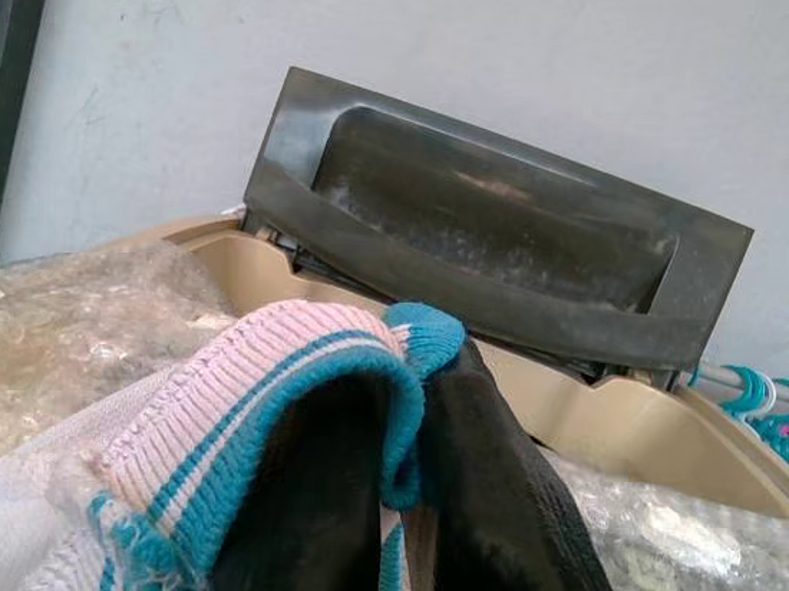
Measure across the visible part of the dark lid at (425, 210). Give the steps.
True span ≈ 44.5 cm
Opposite edges: (261, 151), (716, 317)
Span in pixels = √((716 − 261)² + (317 − 151)²) = 484 px
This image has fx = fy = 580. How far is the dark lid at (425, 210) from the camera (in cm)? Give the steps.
Depth = focal length × true span ÷ span in pixels = 580 × 44.5 ÷ 484 = 53.3 cm
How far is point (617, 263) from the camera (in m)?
0.541
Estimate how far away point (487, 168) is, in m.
0.540
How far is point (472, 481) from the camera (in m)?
0.060
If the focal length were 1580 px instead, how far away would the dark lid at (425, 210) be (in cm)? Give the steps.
Depth = focal length × true span ÷ span in pixels = 1580 × 44.5 ÷ 484 = 145.3 cm
